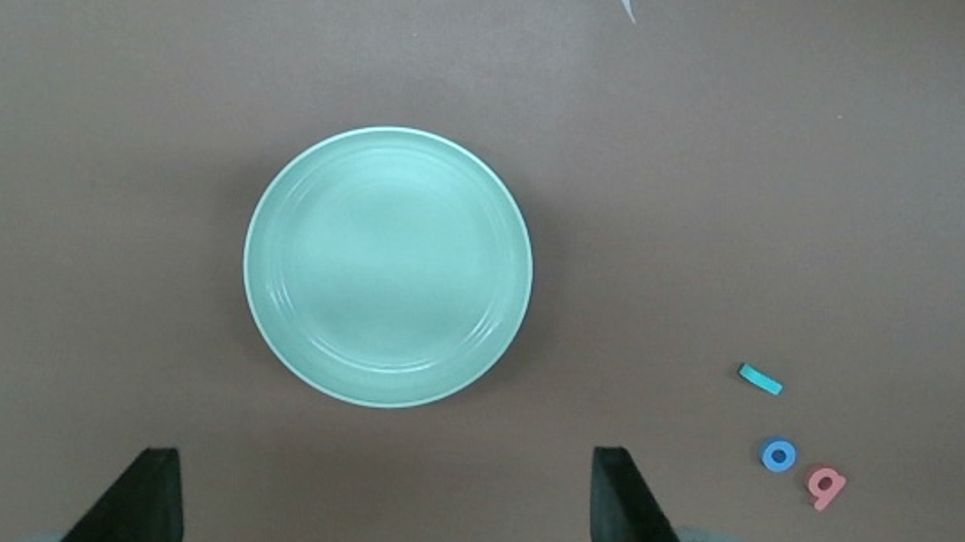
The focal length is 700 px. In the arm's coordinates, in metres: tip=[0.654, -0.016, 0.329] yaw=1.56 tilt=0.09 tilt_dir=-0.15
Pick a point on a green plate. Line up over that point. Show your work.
Green plate: pixel (388, 246)
Spot straight below the gripper: (423, 206)
Gap right in the picture: about -0.026 m
Gap up in the picture: about -0.029 m
Picture right, in the arm's axes = (cos(yaw), sin(yaw)) = (cos(1.56), sin(1.56)) = (0.011, 1.000)
Picture up, in the arm's axes = (-sin(yaw), cos(yaw)) = (-1.000, 0.011)
Move = gap right * picture right + gap up * picture up = -0.026 * (0.011, 1.000) + (-0.029) * (-1.000, 0.011) = (0.029, -0.026) m
New position = tip + move = (0.654, -0.016) + (0.029, -0.026) = (0.683, -0.042) m
Length of the move = sqrt(0.029^2 + (-0.026)^2) = 0.039 m
Lined up to begin with (within 0.02 m)? 0.039 >= 0.02, so no
